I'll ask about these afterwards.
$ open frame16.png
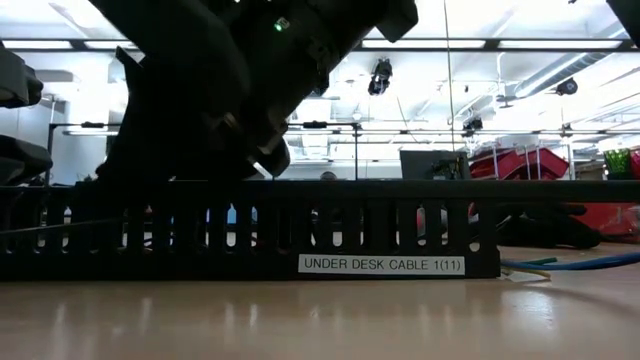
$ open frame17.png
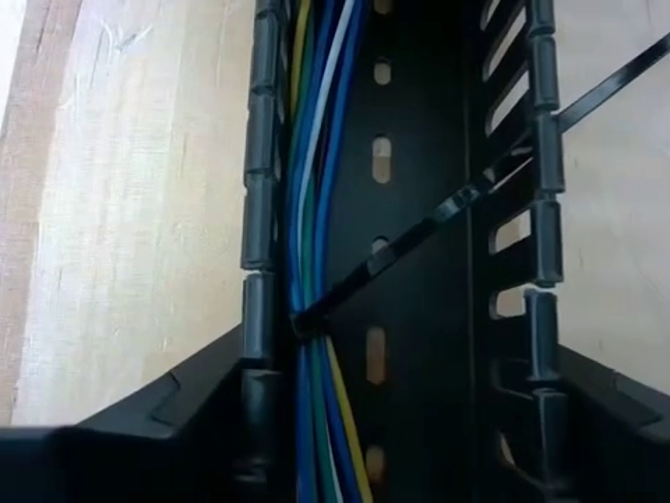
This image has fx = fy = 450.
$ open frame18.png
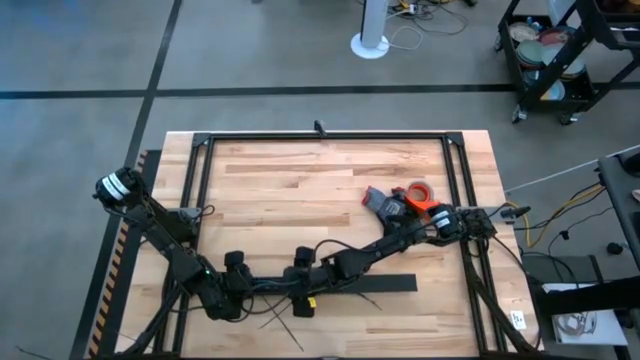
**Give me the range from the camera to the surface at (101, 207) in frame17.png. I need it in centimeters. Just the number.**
11.4

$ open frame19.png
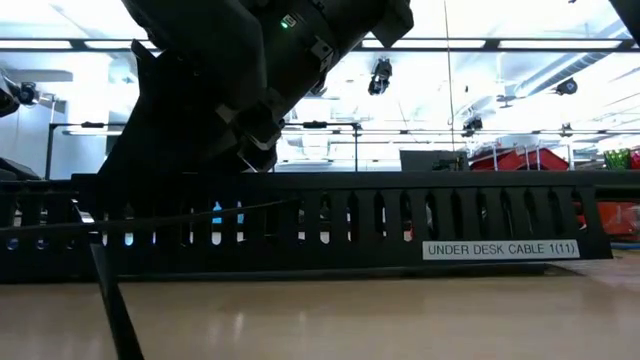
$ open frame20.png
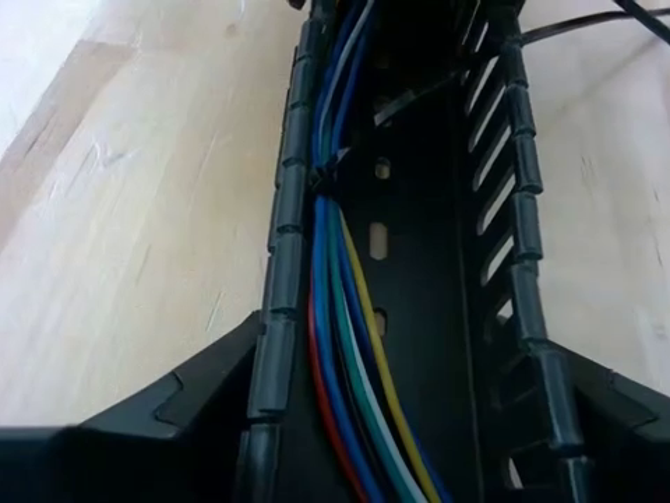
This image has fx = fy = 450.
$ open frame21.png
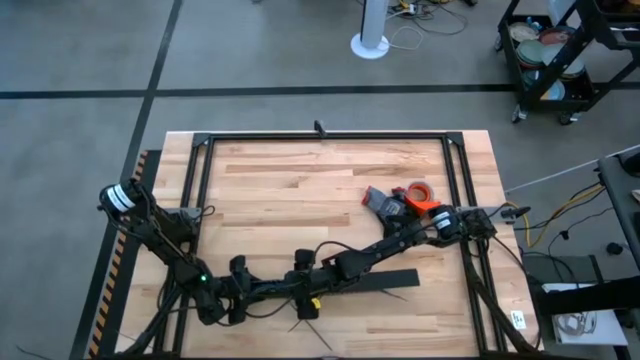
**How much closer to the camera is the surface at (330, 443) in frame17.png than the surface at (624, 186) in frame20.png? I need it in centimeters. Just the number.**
5.4

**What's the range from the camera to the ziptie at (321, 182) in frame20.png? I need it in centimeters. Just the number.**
10.9

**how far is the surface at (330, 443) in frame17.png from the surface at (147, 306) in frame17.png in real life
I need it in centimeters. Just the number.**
5.6

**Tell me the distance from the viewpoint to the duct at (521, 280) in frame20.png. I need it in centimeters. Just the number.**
8.3

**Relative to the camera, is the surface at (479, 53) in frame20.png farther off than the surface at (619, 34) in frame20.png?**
Nope

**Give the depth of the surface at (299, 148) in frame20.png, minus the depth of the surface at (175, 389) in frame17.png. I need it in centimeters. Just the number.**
2.9

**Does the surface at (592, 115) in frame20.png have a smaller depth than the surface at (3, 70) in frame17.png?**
Nope

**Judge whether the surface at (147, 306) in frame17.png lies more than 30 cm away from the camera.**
Nope

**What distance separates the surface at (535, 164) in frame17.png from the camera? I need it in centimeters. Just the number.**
7.8

